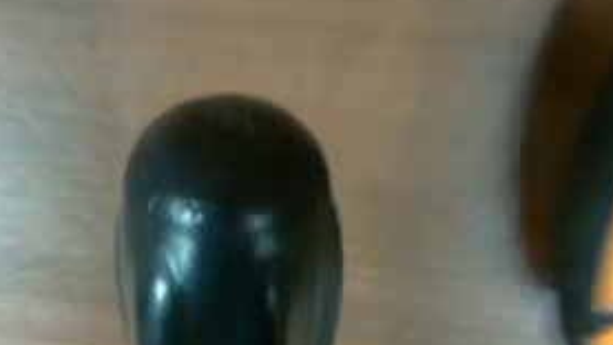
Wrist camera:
the black-handled screwdriver at x=229, y=264 depth (from camera):
6.7 centimetres.
range to the spot at x=352, y=1:
11.5 centimetres.
Distance (the spot at x=14, y=158, the black-handled screwdriver at x=229, y=264):
8.2 centimetres.
depth order the spot at x=87, y=242 vs the spot at x=295, y=306 - farther:
The spot at x=87, y=242.
